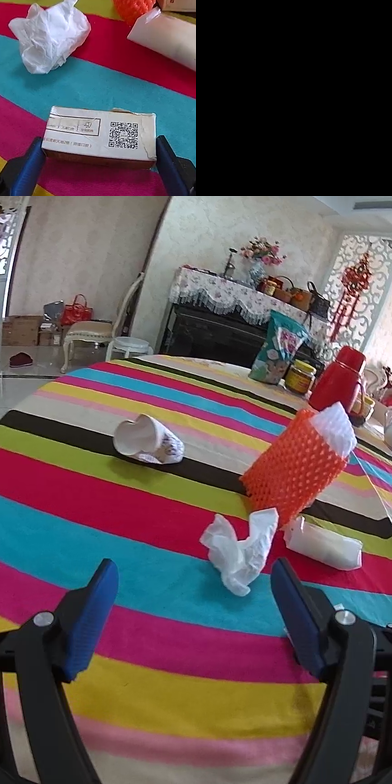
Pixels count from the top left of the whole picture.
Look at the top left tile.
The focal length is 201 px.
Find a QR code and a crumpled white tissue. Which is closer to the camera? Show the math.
QR code: at (123, 135), depth ~ 11.3 cm
Crumpled white tissue: at (49, 39), depth ~ 14.8 cm
Depths: 11.3 < 14.8
Closer to the camera: QR code
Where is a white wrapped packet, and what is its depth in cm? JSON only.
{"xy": [186, 46], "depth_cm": 14.7}
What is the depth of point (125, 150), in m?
0.107
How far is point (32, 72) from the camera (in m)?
0.159
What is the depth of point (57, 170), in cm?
12.3
